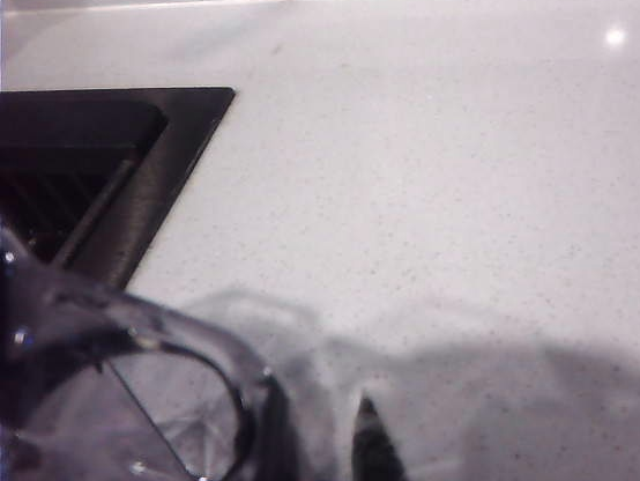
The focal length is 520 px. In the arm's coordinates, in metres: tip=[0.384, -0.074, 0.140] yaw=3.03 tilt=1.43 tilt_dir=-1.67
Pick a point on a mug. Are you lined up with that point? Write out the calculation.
Mug: pixel (128, 391)
Spot straight below the gripper: below the picture
Gap right in the picture ≈ -0.072 m
Gap up in the picture ≈ 0.035 m
Picture right, in the arm's axes = (cos(yaw), sin(yaw)) = (cos(3.03), sin(3.03)) = (-0.994, 0.111)
Picture up, in the arm's axes = (-sin(yaw), cos(yaw)) = (-0.111, -0.994)
Move = gap right × picture right + gap up × picture up = -0.072 × (-0.994, 0.111) + 0.035 × (-0.111, -0.994) = (0.068, -0.043) m
Target = tip + move = (0.384, -0.074) + (0.068, -0.043) = (0.452, -0.117) m
Distance to move = √(0.068² + (-0.043)²) = 0.080 m
Lined up (within 0.02 m)? 0.080 ≥ 0.02, so no
